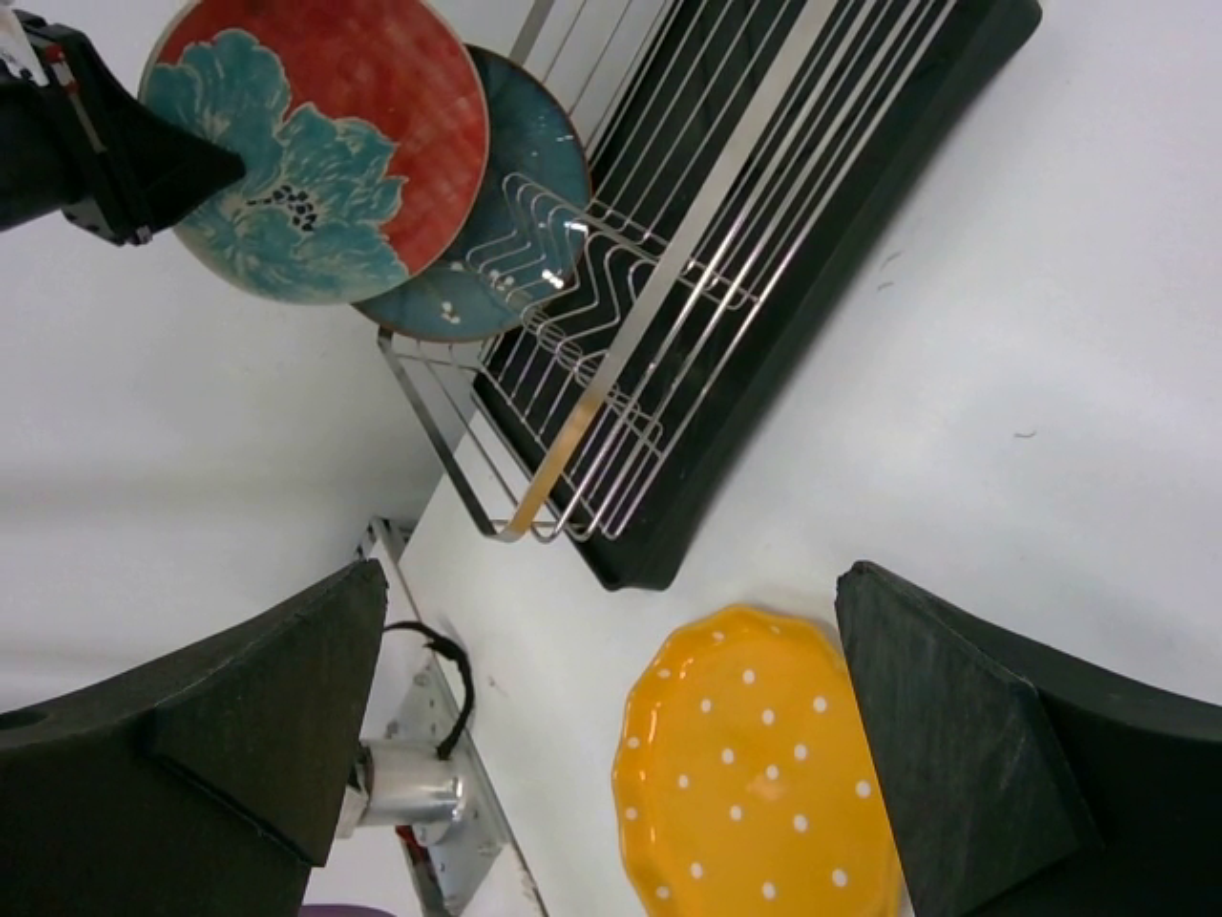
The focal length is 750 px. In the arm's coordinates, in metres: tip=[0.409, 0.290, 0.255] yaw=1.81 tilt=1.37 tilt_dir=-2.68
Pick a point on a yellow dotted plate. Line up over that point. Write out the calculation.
Yellow dotted plate: pixel (749, 803)
Where the gripper would land: (1074, 689)
Gap right in the image ~ -0.172 m
Gap up in the image ~ -0.042 m
Image right, in the arm's axes = (cos(yaw), sin(yaw)) = (cos(1.81), sin(1.81)) = (-0.237, 0.972)
Image up, in the arm's axes = (-sin(yaw), cos(yaw)) = (-0.972, -0.237)
Move = gap right * image right + gap up * image up = -0.172 * (-0.237, 0.972) + (-0.042) * (-0.972, -0.237) = (0.082, -0.157) m
New position = tip + move = (0.409, 0.290) + (0.082, -0.157) = (0.491, 0.133) m
Length of the move = sqrt(0.082**2 + (-0.157)**2) = 0.177 m
Lined up already (within 0.02 m)? 0.177 >= 0.02, so no
